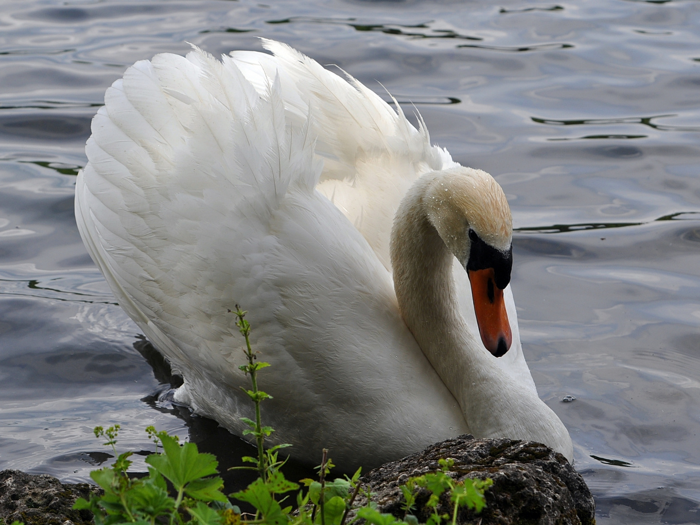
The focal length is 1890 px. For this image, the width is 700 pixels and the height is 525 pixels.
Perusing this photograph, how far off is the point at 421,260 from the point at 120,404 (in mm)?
2356

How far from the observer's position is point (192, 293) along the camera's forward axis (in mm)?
8678

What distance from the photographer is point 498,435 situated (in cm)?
839

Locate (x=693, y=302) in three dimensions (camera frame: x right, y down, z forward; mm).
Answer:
(2245, 262, 12317)

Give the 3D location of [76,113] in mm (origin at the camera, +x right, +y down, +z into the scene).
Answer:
(-2606, -1420, 18038)

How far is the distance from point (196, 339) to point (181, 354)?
514mm

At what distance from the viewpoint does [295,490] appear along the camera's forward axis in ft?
28.7

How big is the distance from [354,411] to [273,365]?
412 mm

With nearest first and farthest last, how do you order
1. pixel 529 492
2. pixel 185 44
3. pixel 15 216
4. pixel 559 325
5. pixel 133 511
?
pixel 133 511 < pixel 529 492 < pixel 559 325 < pixel 15 216 < pixel 185 44

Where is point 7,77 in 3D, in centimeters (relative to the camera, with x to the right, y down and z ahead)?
(-357, -193, 1975)

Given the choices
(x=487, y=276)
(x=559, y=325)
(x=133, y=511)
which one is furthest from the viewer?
(x=559, y=325)

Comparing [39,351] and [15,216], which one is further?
[15,216]

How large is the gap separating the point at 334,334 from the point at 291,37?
13560mm

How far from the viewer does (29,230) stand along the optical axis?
1415 centimetres

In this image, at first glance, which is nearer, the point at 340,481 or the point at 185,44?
the point at 340,481

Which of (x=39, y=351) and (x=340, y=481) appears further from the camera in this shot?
(x=39, y=351)

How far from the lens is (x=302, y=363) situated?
8315 millimetres

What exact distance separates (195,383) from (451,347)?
1611mm

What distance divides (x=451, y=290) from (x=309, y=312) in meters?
1.07

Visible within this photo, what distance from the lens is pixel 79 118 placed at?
17.9m

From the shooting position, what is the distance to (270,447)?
9551mm

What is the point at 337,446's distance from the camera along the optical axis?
8.57m

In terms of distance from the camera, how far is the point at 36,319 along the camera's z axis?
12.0 metres
